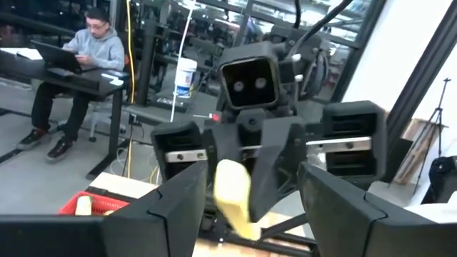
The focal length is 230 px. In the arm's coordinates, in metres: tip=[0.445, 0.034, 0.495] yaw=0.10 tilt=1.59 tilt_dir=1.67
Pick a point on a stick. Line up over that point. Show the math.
Stick: pixel (232, 196)
Spot straight below the gripper: (240, 203)
Gap right in the image ~ -0.005 m
Gap up in the image ~ 0.002 m
Image right, in the arm's axes = (cos(yaw), sin(yaw)) = (cos(0.10), sin(0.10)) = (0.995, 0.100)
Image up, in the arm's axes = (-sin(yaw), cos(yaw)) = (-0.100, 0.995)
Move = gap right * image right + gap up * image up = -0.005 * (0.995, 0.100) + 0.002 * (-0.100, 0.995) = (-0.005, 0.001) m
Target = tip + move = (0.445, 0.034) + (-0.005, 0.001) = (0.440, 0.035) m
Length of the move = sqrt((-0.005)**2 + 0.001**2) = 0.005 m
Lined up already (within 0.02 m)? 0.005 < 0.02, so yes
